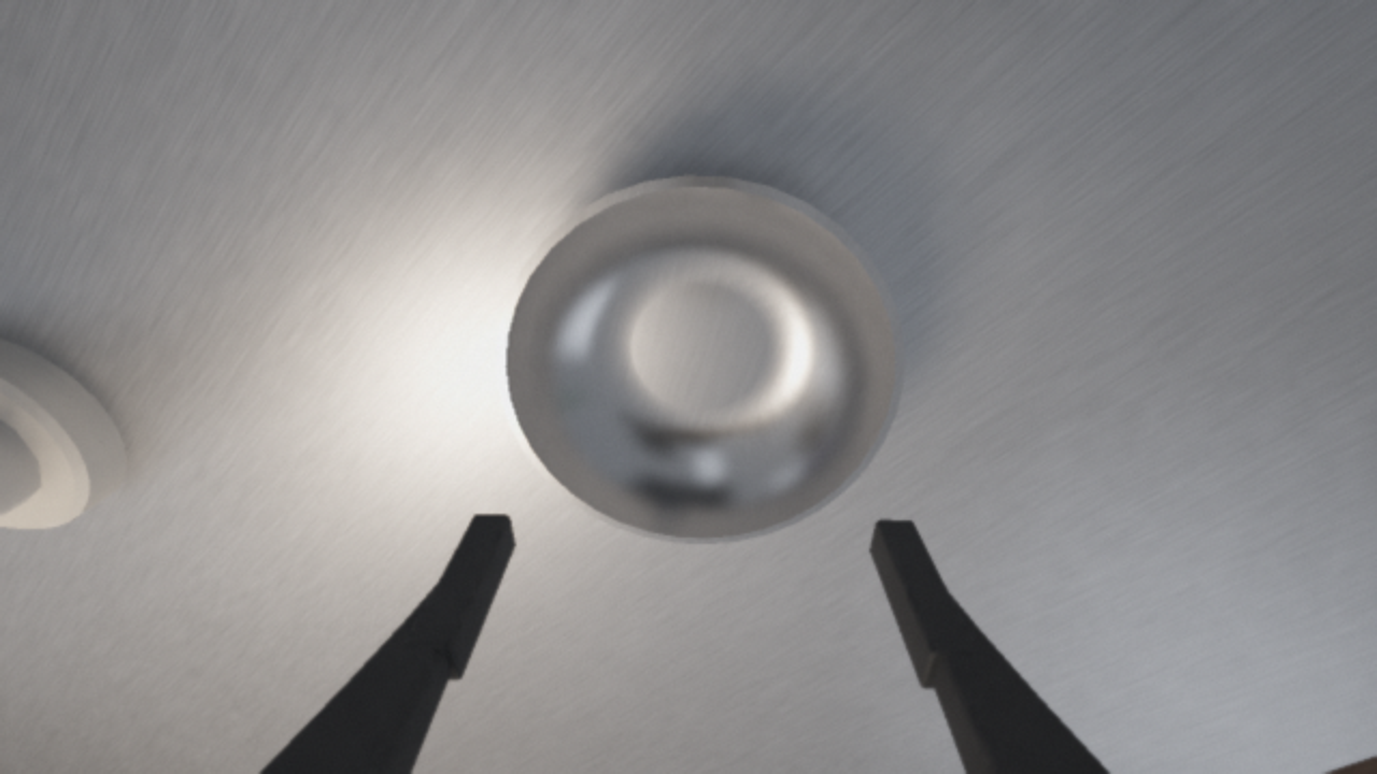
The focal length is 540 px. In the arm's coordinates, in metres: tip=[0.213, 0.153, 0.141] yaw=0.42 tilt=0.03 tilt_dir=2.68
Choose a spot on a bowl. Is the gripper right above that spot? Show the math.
Bowl: pixel (700, 360)
Spot straight below the gripper: (699, 349)
Offset right in the image ≈ 0.001 m
Offset up in the image ≈ -0.005 m
Image right, in the arm's axes = (cos(yaw), sin(yaw)) = (cos(0.42), sin(0.42)) = (0.913, 0.408)
Image up, in the arm's axes = (-sin(yaw), cos(yaw)) = (-0.408, 0.913)
Move = offset right * image right + offset up * image up = 0.001 * (0.913, 0.408) + (-0.005) * (-0.408, 0.913) = (0.003, -0.004) m
Goal = tip + move = (0.213, 0.153) + (0.003, -0.004) = (0.216, 0.149) m
Distance to move = sqrt(0.003^2 + (-0.004)^2) = 0.005 m
Lined up (within 0.02 m)? 0.005 < 0.02, so yes
